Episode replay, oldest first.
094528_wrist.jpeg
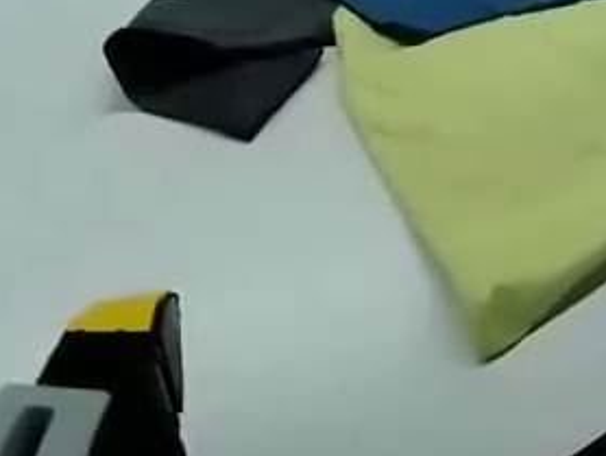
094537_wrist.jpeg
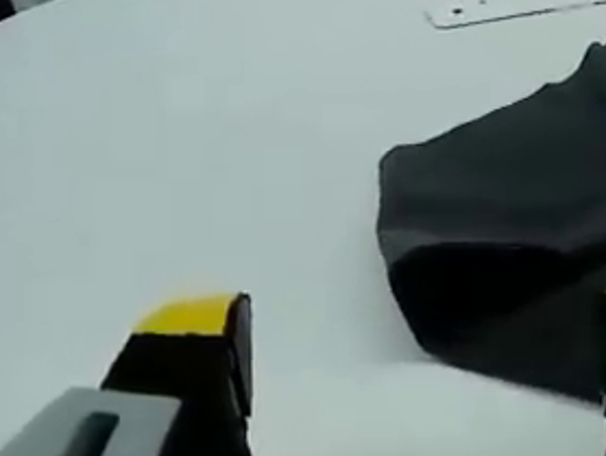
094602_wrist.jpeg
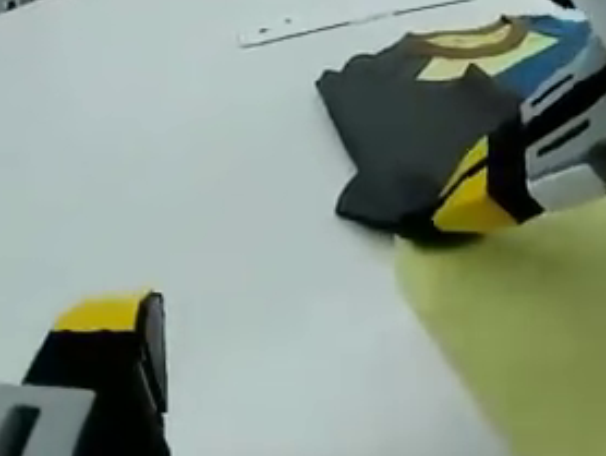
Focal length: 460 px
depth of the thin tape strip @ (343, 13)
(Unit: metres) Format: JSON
{"result_m": 0.494}

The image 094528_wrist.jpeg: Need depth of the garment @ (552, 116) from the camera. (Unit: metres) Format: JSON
{"result_m": 0.243}

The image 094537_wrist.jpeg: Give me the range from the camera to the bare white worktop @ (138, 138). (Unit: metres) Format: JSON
{"result_m": 0.359}

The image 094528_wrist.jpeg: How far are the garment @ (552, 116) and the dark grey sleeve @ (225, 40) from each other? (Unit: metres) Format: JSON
{"result_m": 0.218}

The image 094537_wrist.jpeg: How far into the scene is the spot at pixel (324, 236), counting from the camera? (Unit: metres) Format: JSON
{"result_m": 0.249}

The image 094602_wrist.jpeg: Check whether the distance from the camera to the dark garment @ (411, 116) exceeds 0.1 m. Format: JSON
{"result": true}

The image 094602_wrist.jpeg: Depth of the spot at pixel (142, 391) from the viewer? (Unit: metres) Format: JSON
{"result_m": 0.087}

